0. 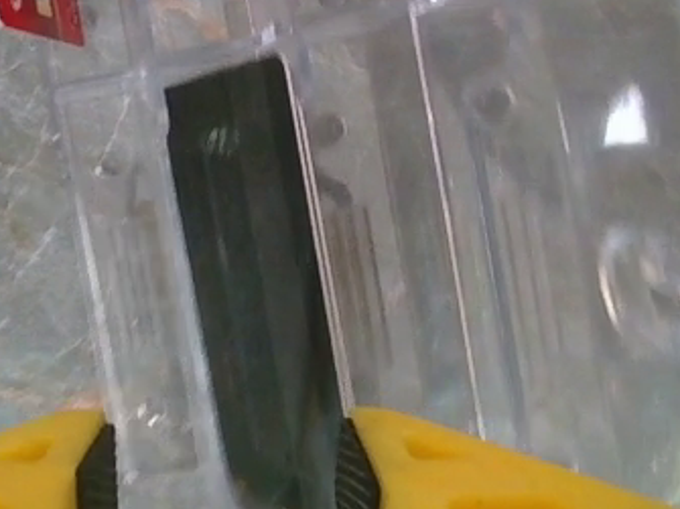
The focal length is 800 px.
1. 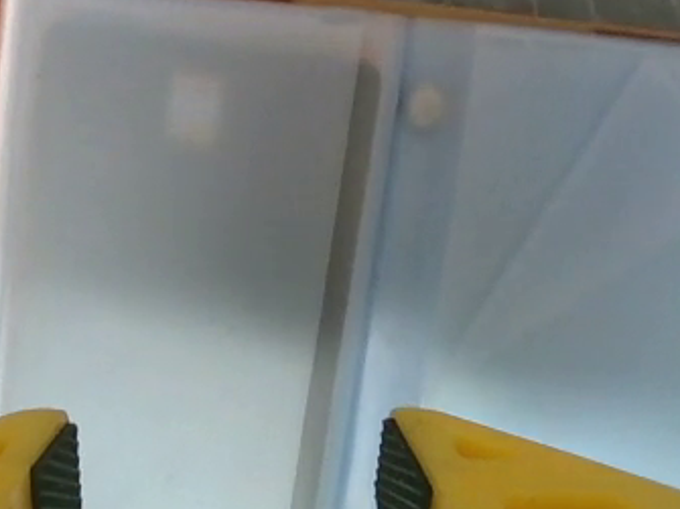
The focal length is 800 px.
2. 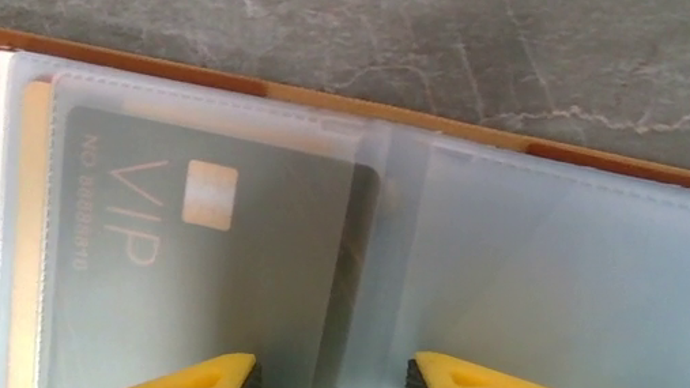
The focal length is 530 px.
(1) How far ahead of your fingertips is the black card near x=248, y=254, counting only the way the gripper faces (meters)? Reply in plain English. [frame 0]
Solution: It's 0.049m.
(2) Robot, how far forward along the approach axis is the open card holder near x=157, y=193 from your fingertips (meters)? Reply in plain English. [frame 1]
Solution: 0.041m from the fingertips.
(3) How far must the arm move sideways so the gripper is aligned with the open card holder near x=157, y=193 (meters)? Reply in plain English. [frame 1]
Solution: My estimate is 0.011m left.
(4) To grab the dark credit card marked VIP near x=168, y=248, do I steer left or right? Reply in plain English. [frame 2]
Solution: Left, no doubt.
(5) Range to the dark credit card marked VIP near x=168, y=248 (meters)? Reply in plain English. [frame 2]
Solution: I'd say 0.097m.
